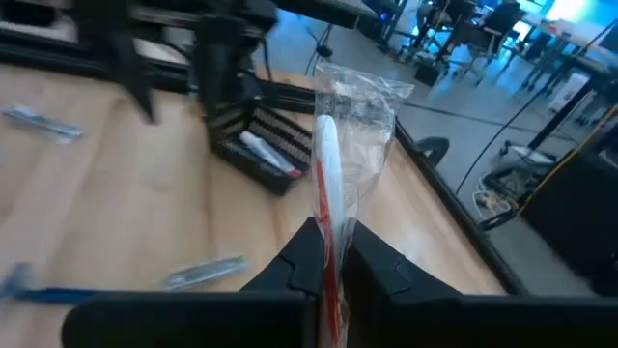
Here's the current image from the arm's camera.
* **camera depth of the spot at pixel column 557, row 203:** 82.7 in
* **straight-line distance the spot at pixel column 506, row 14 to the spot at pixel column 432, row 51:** 38.0 in
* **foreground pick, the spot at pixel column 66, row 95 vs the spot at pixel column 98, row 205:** the spot at pixel column 98, row 205
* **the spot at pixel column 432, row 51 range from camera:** 175.7 in
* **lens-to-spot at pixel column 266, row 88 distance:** 23.7 in
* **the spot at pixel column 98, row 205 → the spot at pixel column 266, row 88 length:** 14.5 in
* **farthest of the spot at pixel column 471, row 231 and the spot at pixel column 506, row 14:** the spot at pixel column 506, row 14
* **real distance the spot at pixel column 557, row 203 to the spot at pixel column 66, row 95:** 104.5 in
